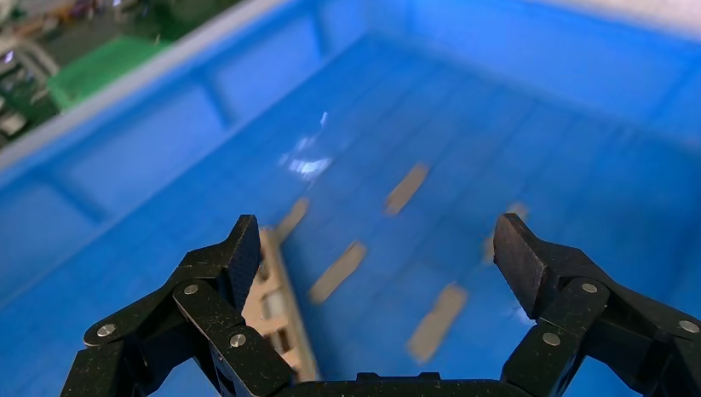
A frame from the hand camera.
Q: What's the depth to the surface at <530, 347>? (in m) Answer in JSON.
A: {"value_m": 0.083}
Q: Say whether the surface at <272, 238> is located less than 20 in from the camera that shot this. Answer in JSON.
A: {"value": true}
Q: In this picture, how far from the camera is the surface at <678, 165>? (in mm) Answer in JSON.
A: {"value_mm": 291}
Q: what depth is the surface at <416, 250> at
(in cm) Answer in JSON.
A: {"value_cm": 28.6}
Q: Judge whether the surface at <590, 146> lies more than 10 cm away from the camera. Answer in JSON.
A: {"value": true}
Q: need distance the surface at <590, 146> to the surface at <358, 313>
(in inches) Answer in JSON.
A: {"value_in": 9.8}
